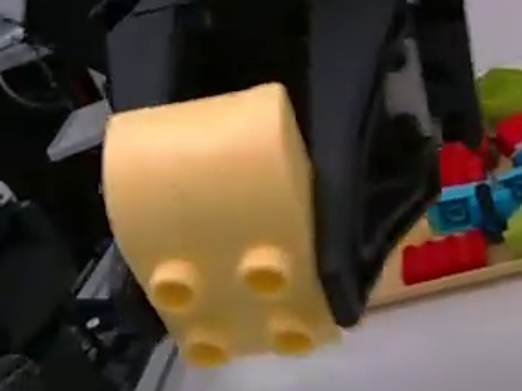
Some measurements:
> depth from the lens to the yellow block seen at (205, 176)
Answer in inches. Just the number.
4.6
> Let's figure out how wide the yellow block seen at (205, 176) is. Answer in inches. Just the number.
1.3
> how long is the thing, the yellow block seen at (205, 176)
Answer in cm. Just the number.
4.7
